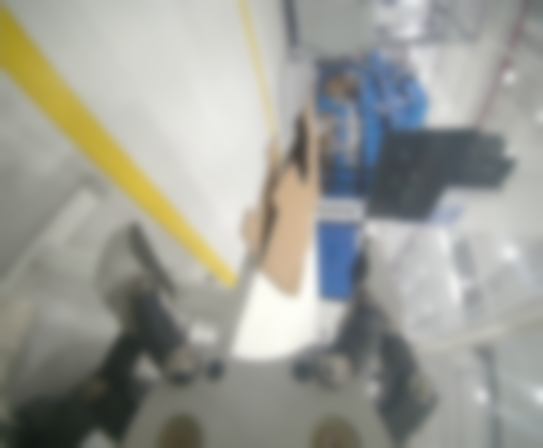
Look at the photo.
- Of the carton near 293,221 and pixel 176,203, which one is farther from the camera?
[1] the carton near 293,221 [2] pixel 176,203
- 2
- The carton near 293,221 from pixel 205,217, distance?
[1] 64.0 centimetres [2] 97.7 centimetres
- 2
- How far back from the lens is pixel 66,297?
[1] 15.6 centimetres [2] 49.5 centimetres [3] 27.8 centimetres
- 2
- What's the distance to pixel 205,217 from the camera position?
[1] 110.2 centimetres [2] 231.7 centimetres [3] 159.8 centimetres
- 1
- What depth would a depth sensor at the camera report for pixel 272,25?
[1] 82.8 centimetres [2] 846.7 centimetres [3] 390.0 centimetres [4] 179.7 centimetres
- 4
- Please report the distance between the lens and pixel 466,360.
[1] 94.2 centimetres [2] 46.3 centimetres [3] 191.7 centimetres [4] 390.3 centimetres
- 4
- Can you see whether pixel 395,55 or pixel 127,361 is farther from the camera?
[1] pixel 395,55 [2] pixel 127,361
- 1
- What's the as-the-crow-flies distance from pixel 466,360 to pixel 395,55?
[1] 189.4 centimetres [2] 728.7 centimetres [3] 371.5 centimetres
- 2
